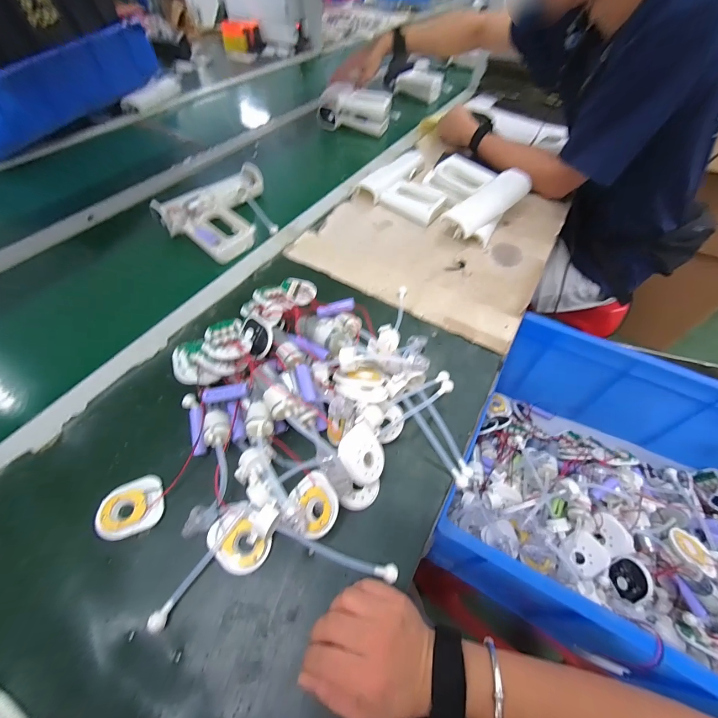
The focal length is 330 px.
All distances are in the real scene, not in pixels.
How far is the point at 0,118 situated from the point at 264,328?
0.845 m

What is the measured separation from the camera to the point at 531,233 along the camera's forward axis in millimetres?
636

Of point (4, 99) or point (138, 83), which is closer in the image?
point (4, 99)

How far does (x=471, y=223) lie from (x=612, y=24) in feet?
1.202

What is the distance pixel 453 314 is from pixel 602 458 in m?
0.333

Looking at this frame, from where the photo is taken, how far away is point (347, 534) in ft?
1.066

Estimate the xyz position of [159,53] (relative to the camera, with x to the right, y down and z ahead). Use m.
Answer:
(-0.686, -1.050, 1.123)

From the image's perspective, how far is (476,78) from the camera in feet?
3.454

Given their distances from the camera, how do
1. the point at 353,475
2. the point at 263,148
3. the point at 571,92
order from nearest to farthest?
the point at 353,475 → the point at 571,92 → the point at 263,148

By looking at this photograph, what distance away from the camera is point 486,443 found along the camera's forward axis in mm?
573

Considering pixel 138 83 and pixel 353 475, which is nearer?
pixel 353 475

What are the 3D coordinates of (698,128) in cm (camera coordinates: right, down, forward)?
(55.2, -37.4, 53.1)

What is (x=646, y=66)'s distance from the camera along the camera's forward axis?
0.476 meters

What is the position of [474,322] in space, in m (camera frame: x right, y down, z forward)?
(0.177, -0.056, 0.504)

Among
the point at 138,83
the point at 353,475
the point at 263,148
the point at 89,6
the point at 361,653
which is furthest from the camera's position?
the point at 263,148

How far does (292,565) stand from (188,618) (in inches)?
3.64

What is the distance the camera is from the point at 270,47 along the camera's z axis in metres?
1.285

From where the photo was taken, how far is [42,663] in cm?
26.0

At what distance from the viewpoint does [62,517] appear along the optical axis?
0.322 metres

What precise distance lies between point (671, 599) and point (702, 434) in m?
0.312

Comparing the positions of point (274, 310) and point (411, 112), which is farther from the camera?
point (411, 112)

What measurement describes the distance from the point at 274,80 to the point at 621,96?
1.474 metres

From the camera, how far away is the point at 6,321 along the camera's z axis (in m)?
0.546
